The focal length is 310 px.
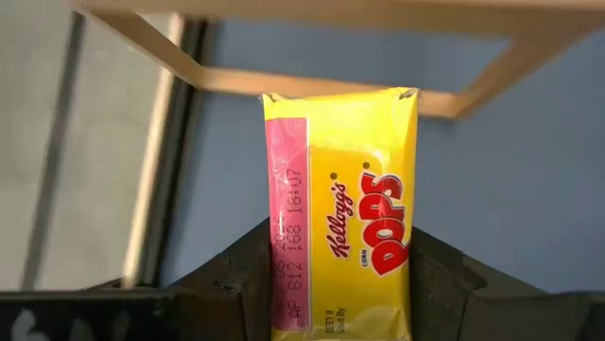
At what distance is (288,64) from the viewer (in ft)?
0.961

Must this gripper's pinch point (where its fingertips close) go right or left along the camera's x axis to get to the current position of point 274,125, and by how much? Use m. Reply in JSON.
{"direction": "left", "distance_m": 0.018}

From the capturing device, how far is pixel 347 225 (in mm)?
77

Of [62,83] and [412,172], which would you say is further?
[62,83]

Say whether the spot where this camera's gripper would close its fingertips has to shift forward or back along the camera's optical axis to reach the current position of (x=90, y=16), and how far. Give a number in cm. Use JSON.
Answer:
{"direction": "forward", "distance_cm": 6.4}

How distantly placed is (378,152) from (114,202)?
148.1 cm

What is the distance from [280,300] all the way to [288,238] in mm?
17

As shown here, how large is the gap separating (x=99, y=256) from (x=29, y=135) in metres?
0.672

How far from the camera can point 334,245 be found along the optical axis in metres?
0.078

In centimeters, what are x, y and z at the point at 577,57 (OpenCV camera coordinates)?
(23.5, -10.0, 26.2)

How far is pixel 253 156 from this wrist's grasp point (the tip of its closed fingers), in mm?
195

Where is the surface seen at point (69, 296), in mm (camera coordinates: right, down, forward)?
(-27, 14, 35)

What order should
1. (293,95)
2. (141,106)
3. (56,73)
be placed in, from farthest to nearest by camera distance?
(56,73) → (141,106) → (293,95)

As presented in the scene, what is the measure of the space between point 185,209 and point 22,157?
5.378ft

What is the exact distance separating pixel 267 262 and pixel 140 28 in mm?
203

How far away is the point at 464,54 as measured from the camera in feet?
0.869

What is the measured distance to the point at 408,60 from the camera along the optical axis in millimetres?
272

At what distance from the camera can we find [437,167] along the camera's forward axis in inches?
11.03

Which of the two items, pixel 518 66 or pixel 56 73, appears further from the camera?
pixel 56 73

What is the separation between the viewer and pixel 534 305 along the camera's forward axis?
42 millimetres

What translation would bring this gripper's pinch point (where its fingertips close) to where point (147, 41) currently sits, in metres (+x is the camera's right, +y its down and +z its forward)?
(-0.122, -0.113, 0.106)

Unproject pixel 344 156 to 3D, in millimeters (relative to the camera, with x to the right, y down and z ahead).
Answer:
(10, -4, 78)

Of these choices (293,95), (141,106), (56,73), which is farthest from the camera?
(56,73)

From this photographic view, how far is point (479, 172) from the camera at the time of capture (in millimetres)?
273

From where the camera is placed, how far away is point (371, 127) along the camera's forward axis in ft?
0.254

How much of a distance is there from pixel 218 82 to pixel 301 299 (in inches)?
10.12

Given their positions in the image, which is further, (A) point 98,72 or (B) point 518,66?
(A) point 98,72
